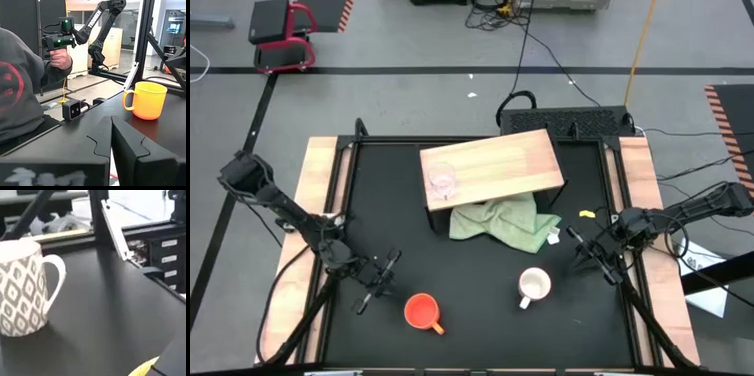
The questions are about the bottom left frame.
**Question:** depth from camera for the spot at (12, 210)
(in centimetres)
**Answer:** Approximately 108.2 cm.

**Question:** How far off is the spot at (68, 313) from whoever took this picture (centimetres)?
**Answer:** Somewhere near 45.9 cm.

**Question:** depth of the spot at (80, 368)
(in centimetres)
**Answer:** Estimated at 34.5 cm.

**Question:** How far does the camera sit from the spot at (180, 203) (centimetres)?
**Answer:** Looks like 78.5 cm.

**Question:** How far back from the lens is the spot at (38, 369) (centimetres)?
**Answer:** Depth: 35.5 cm.

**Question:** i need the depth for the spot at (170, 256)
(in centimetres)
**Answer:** Its depth is about 81.1 cm.

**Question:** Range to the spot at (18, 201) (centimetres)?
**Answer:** It's about 106.7 cm away.

